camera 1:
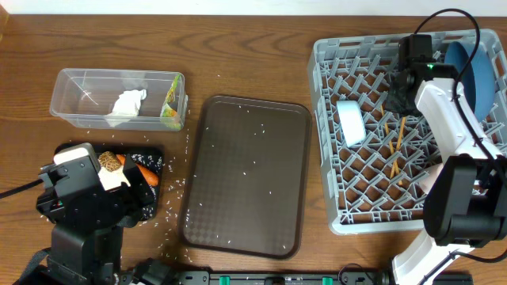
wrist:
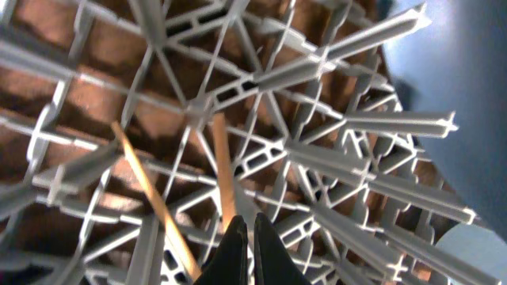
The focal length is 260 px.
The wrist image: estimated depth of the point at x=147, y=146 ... 6.7 inches
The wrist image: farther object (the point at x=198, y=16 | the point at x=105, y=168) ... The point at x=198, y=16
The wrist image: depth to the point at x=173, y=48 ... 6.2 inches
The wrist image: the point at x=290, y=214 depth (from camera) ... 7.8 inches
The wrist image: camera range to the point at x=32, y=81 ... 5.9 inches
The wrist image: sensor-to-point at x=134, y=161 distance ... 5.9 inches
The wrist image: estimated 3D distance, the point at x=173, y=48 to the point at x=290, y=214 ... 5.7 inches
